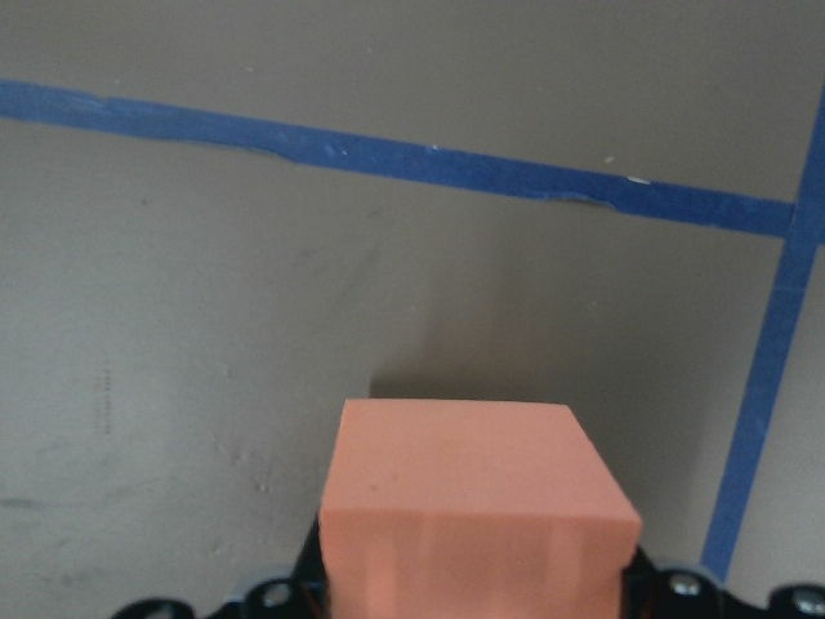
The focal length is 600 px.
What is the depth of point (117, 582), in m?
0.191
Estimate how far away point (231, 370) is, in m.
0.177
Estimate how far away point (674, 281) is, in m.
0.172
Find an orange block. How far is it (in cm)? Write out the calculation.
Location: (468, 510)
Edge pixels: (321, 509), (633, 509)
Apparent size = 633 − 321 = 312 px
Physical size ≈ 6.5 cm
Depth = focal length × physical size ÷ apparent size = 600 × 6.5 ÷ 312 = 12.5 cm
